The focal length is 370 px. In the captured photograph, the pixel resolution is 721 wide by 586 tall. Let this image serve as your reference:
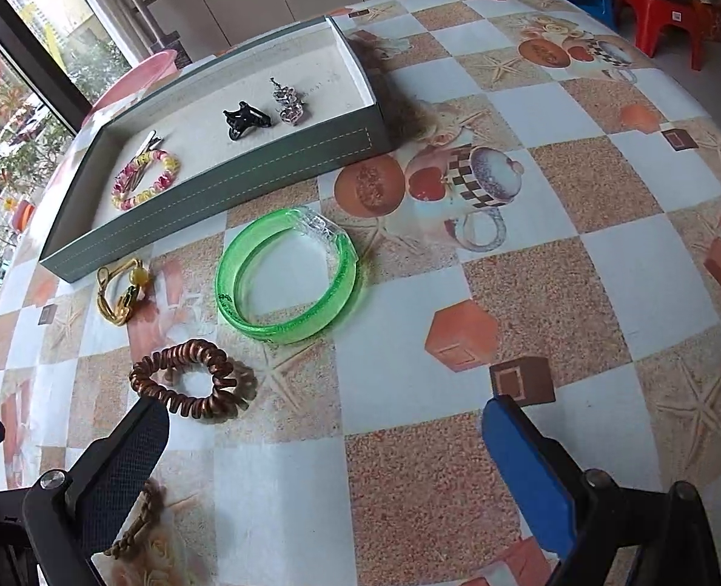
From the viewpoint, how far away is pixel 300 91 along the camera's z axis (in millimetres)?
278

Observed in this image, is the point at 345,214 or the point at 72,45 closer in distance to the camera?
the point at 345,214

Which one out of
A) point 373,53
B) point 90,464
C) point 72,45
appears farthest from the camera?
point 72,45

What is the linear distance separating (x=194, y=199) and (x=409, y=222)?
0.438 ft

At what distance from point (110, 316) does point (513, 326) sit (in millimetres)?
241

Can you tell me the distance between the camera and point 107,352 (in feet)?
0.66

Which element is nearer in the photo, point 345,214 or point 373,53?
point 345,214

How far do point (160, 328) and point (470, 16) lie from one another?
0.39m

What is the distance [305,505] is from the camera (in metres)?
0.13

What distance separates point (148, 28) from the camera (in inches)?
40.96

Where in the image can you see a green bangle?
(289,274)

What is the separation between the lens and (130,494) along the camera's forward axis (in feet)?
0.24

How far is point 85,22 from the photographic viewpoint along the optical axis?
0.90 meters

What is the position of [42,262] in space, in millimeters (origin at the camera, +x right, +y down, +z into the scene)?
(-255, -25, 219)

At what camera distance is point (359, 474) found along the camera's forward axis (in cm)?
13.5

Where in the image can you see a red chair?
[664, 8]

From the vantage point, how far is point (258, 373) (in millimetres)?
167

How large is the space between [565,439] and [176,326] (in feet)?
0.66

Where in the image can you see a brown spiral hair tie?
[195, 380]

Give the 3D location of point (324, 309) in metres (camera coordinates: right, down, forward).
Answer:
(-0.016, 0.007, 0.162)

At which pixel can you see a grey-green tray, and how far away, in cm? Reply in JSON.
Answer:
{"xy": [213, 195], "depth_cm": 21.5}
